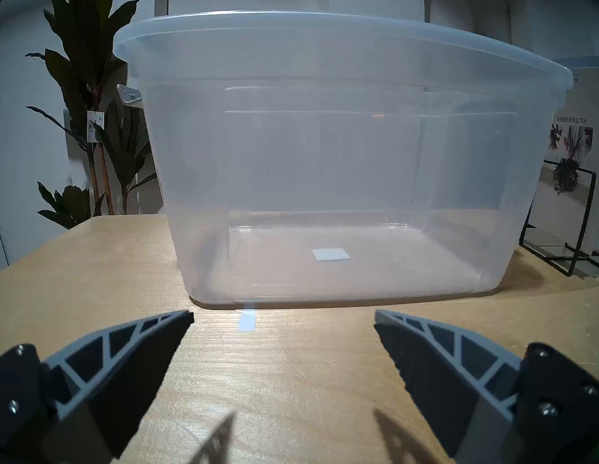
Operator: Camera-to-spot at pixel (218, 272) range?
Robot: The camera's distance to the spot at pixel (218, 272) comes out to 23.4 cm.
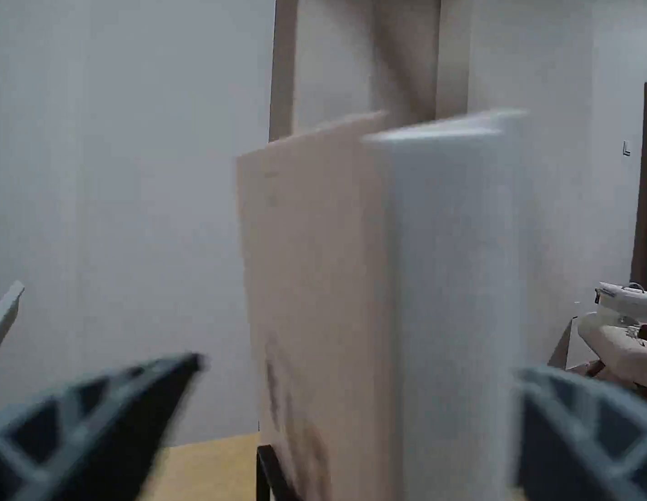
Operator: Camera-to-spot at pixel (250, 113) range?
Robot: The camera's distance to the spot at pixel (250, 113) comes out to 124.1 cm.
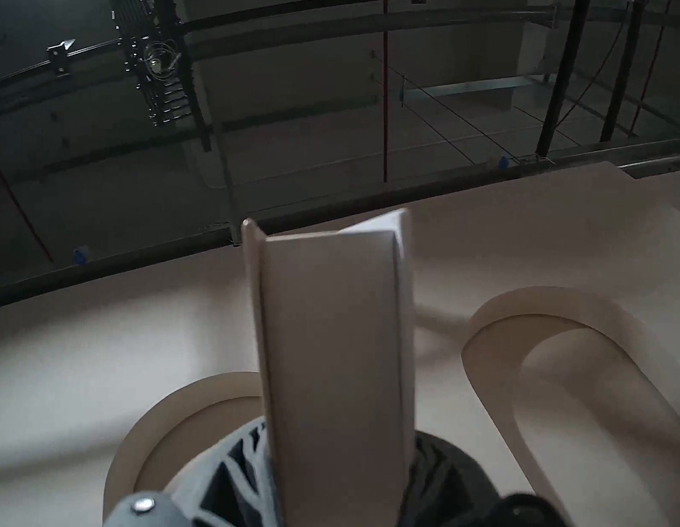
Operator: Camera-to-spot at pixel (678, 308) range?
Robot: The camera's distance to the spot at pixel (678, 308) comes out to 157.4 cm.
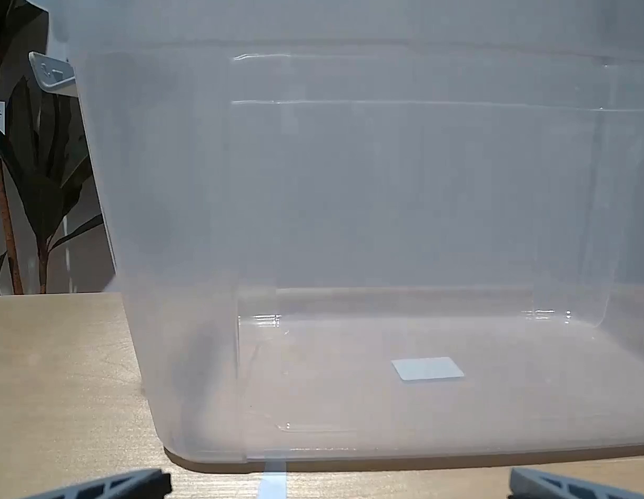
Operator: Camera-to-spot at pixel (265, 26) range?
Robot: The camera's distance to the spot at pixel (265, 26) comes out to 18.4 cm.
